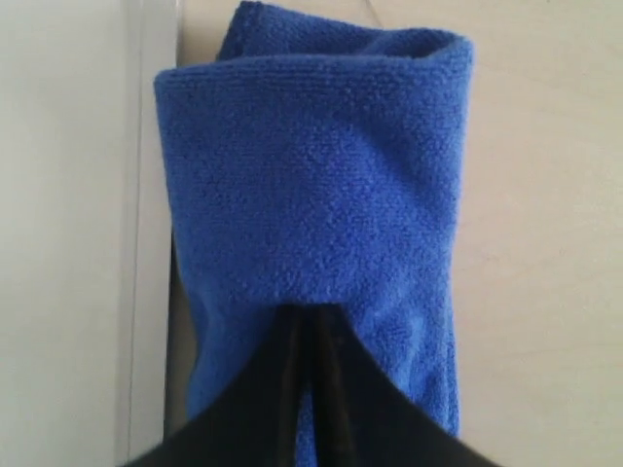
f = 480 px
From the lens, the cloth at x=311, y=185 is about 0.108 meters away.
From the lens, the point at x=44, y=414 is about 0.142 meters away.
From the lens, the whiteboard at x=57, y=244 is about 0.140 meters away.
From the lens, the point at x=427, y=350 is about 0.131 meters away.
From the lens, the point at x=37, y=67 is about 0.137 meters away.
